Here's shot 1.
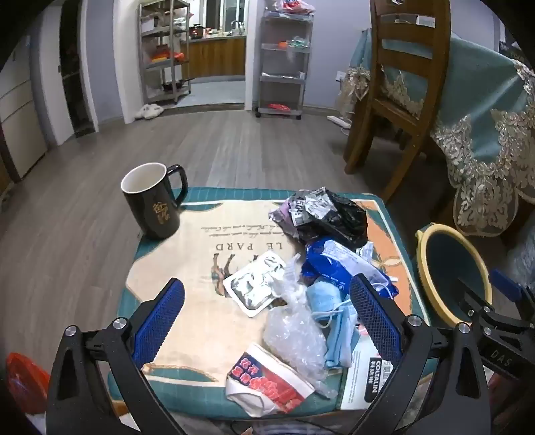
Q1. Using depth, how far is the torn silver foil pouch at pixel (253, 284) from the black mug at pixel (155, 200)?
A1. 7.6 in

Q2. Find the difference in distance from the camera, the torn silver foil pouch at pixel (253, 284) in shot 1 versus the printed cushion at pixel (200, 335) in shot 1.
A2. 1.9 in

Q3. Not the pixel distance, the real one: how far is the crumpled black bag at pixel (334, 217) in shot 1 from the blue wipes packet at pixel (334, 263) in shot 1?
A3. 3.5 in

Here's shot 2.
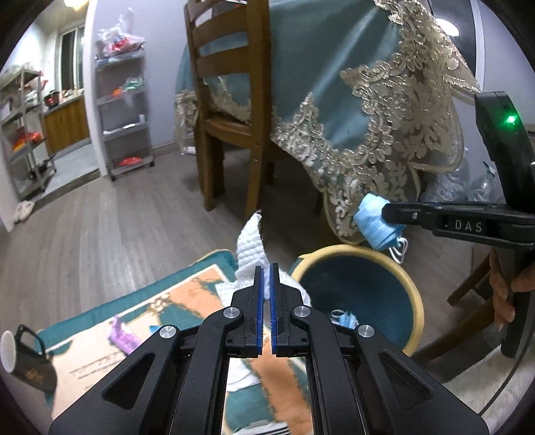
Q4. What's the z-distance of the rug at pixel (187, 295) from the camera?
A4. 12.7 in

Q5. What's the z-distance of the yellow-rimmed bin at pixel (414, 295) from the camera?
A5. 11.7 in

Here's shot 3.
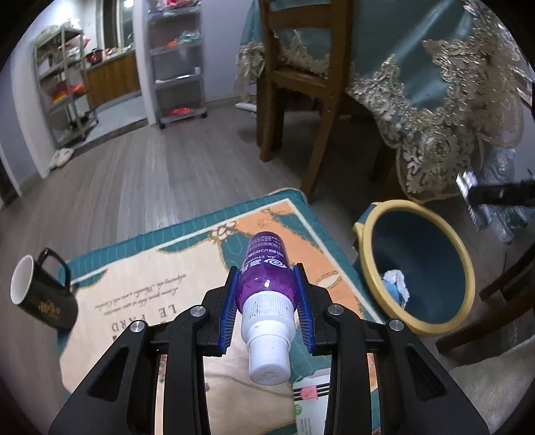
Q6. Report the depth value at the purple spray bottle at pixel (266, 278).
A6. 3.9 in

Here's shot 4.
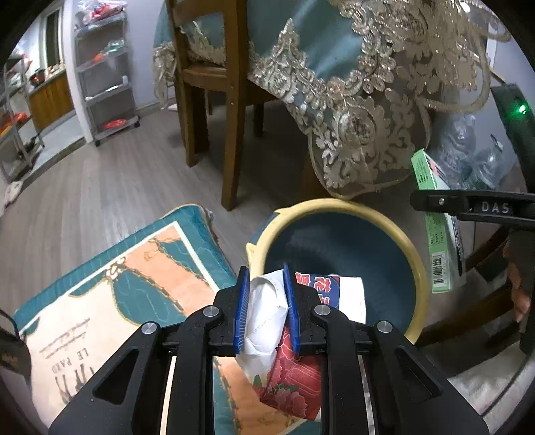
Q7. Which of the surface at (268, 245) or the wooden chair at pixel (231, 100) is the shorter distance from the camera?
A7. the surface at (268, 245)

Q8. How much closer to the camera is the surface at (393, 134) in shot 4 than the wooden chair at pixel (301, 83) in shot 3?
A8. 11.2 in

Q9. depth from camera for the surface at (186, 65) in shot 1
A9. 93.1 in

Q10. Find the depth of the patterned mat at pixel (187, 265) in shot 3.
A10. 11.1 in

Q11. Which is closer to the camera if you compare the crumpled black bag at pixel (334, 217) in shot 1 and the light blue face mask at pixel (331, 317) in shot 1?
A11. the light blue face mask

